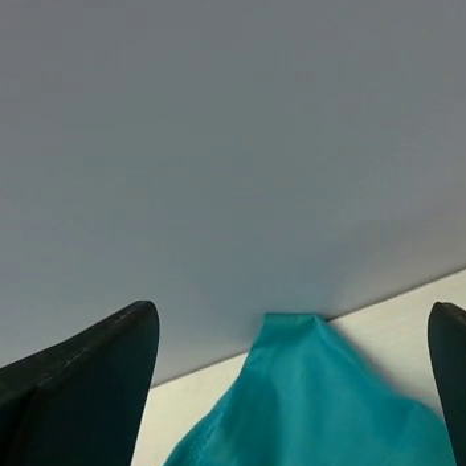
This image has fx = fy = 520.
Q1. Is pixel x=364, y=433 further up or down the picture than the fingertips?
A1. down

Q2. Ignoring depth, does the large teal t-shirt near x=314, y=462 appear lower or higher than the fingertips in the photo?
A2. lower

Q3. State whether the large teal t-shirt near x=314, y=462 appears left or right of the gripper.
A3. right

